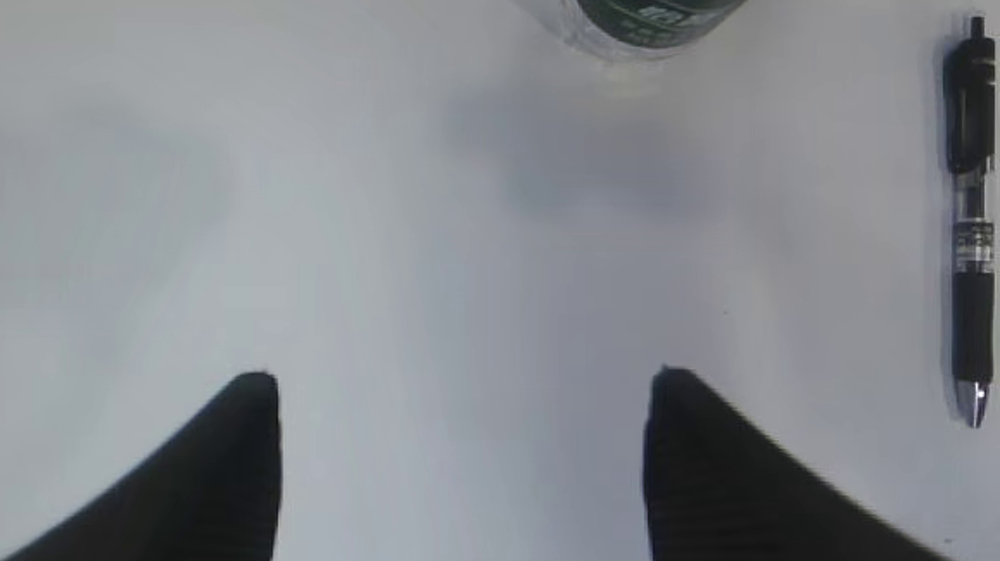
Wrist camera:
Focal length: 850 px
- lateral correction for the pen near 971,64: Right
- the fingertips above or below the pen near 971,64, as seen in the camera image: Below
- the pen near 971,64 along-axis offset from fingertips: 19 cm
